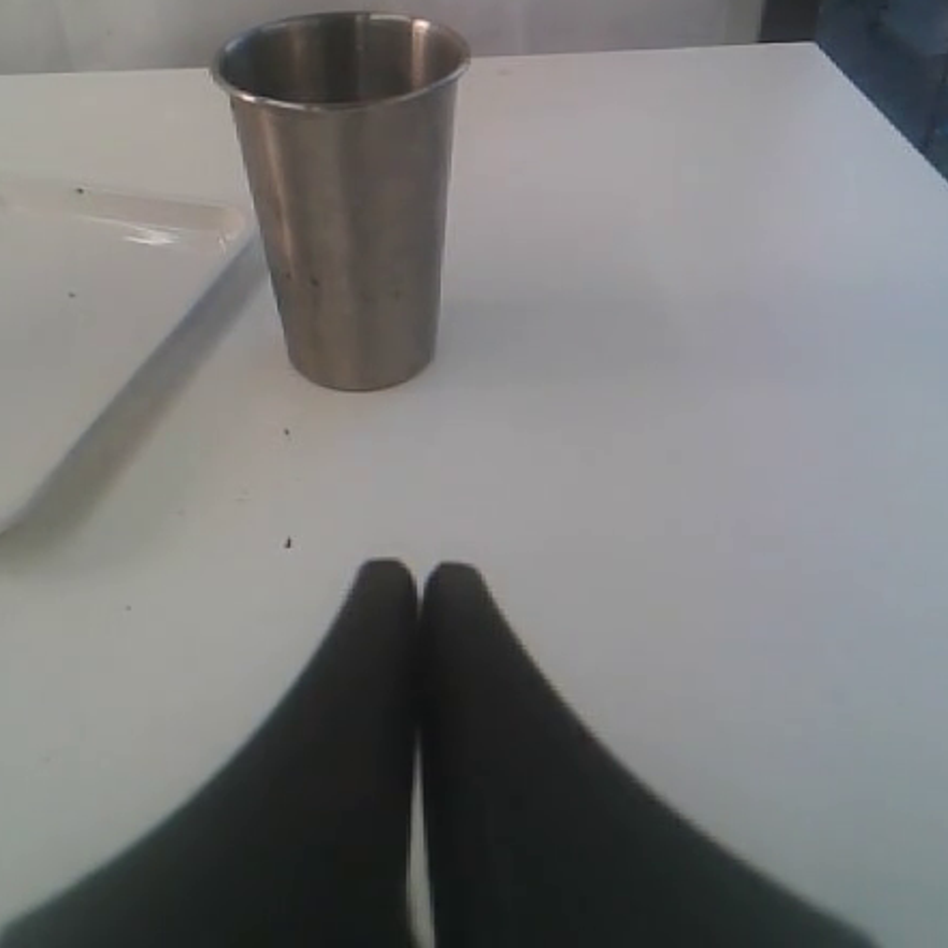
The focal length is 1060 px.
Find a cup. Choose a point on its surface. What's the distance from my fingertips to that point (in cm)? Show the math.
Where the fingertips would meet: pixel (417, 685), depth ≈ 12.0 cm
Cup: pixel (360, 243), depth ≈ 36.3 cm
Ahead = object depth − fingertip depth = 36.3 − 12.0 = 24.3 cm
Right of the fingertips ≈ -1.7 cm
Down from the fingertips ≈ -8.3 cm
Straight-line distance = √(ahead² + right² + down²) = √(24.3² + (-1.7)² + (-8.3)²) = 25.7 cm
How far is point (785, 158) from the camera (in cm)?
57.8
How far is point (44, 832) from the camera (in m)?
0.268
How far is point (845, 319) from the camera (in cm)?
44.6
